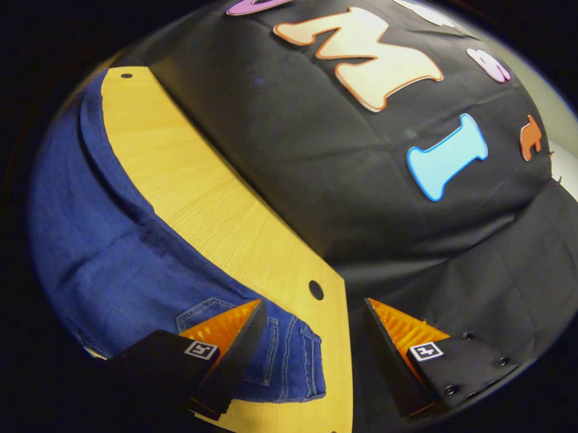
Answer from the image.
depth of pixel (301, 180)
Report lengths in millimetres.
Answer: About 432 millimetres
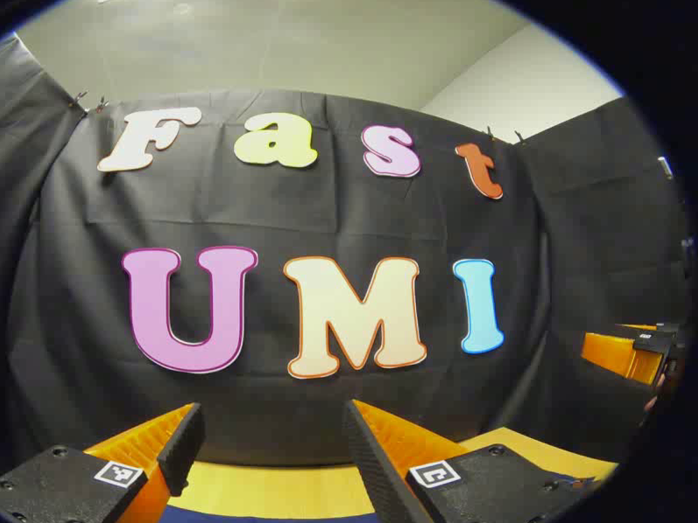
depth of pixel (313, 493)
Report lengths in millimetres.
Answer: About 399 millimetres
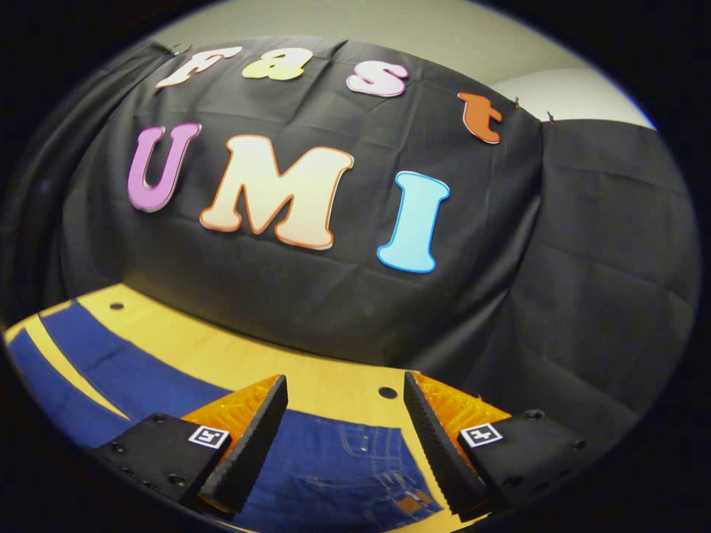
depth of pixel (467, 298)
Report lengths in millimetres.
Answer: About 728 millimetres
